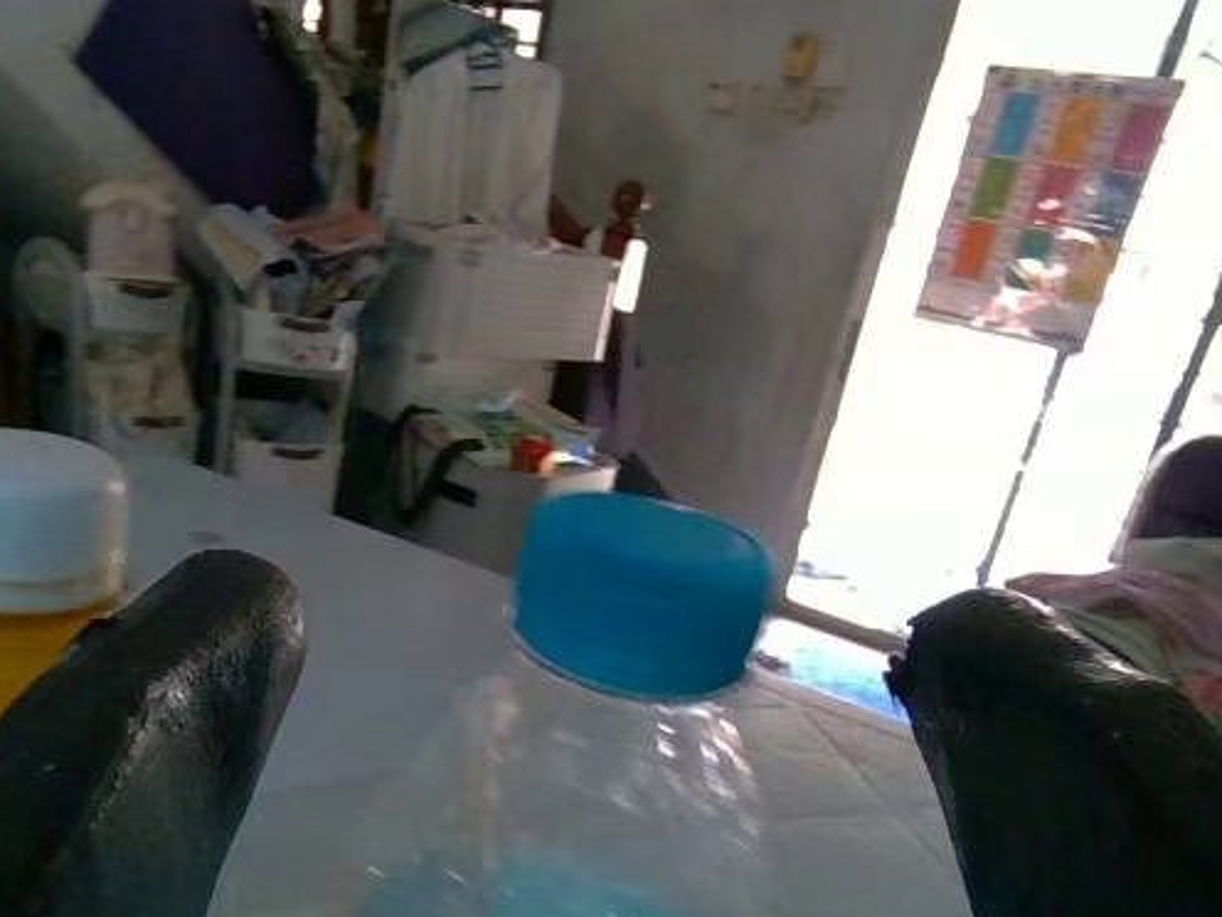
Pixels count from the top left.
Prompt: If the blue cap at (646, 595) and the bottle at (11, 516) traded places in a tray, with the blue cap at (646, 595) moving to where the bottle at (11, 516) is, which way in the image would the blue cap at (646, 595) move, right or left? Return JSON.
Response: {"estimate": "left"}

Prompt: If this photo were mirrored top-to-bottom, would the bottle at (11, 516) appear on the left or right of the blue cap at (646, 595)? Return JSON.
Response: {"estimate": "left"}

